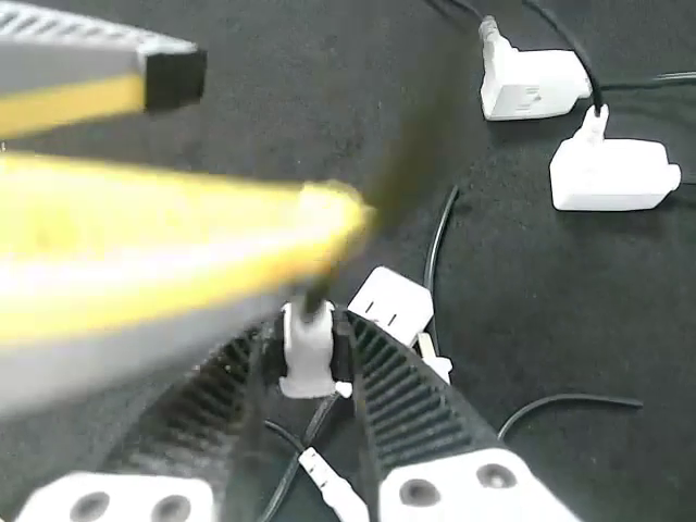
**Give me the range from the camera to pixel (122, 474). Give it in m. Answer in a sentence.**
Pixel (122, 474) sits about 0.076 m away.

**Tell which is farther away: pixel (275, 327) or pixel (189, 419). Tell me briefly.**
Looks like pixel (275, 327).

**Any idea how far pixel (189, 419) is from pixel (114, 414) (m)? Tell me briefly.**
roughly 0.155 m

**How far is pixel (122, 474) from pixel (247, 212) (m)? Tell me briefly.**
About 0.045 m apart.

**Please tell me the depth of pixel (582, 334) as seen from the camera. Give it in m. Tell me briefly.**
Looks like 0.223 m.

